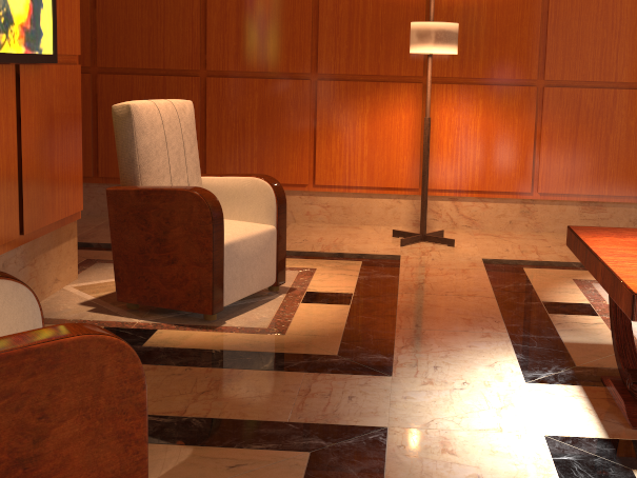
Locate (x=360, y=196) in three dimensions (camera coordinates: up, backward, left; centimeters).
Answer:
(31, -679, -31)

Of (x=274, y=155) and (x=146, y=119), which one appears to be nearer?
(x=146, y=119)

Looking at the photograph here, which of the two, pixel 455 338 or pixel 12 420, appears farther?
pixel 455 338

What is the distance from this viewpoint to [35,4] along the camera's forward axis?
4.03 metres

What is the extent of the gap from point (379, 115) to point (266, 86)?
2.73 feet

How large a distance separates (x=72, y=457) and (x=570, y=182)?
17.1 ft

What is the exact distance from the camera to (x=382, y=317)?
4.36 metres

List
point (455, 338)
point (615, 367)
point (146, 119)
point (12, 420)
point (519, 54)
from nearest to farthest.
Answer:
point (12, 420) < point (615, 367) < point (455, 338) < point (146, 119) < point (519, 54)

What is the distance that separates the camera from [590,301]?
472cm

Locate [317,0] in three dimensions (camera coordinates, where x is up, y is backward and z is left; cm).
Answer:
(168, -654, 1)

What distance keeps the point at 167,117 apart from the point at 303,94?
7.41ft

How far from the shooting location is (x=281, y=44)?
6598 millimetres

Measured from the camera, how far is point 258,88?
667 cm

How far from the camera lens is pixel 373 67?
6.56 m

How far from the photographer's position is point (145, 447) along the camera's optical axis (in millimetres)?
2063

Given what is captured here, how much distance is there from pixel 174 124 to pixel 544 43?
306 cm

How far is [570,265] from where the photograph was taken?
558 centimetres

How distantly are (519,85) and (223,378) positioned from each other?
384 cm

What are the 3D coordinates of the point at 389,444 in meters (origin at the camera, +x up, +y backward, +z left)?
(-0.64, -2.91, -0.22)

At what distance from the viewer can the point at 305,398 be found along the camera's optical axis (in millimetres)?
3295

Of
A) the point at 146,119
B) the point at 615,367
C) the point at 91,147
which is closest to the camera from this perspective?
the point at 615,367

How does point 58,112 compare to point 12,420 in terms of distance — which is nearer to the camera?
point 12,420

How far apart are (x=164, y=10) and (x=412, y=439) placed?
4.54 meters
